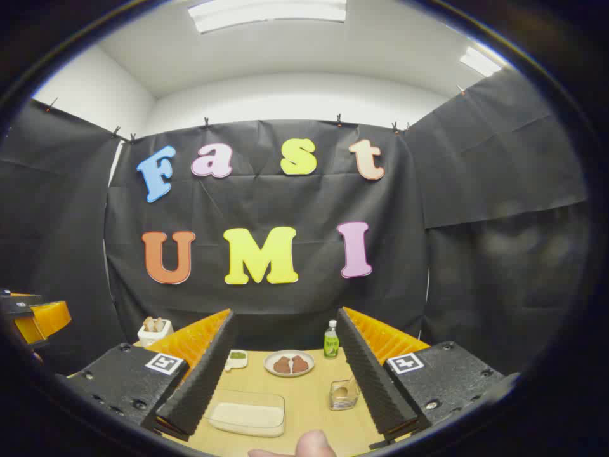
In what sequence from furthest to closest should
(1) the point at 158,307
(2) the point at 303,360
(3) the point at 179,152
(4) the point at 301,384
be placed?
(3) the point at 179,152, (1) the point at 158,307, (2) the point at 303,360, (4) the point at 301,384

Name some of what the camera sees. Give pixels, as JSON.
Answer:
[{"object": "wooden worktop", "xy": [316, 406]}]

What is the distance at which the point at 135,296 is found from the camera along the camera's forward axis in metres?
0.724

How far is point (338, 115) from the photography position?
1219mm

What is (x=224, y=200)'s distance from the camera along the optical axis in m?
0.967

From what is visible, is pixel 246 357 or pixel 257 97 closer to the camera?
pixel 246 357

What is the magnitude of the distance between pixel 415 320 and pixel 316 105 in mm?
1814

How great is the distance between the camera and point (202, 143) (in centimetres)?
98.9

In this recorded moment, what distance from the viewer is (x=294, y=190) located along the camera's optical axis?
103.6 centimetres

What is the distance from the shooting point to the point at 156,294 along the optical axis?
2.588 feet

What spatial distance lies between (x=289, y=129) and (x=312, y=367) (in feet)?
4.535

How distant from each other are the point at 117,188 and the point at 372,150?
4.990 ft

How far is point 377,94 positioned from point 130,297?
257.9cm

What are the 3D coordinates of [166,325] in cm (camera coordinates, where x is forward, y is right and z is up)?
(61.5, -56.7, -46.7)

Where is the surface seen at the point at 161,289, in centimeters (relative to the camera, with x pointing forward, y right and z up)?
(80.7, -72.1, -35.2)

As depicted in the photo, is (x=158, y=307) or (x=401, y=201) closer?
(x=158, y=307)

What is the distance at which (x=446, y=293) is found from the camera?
82.5 centimetres

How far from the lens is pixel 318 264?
97.5 cm
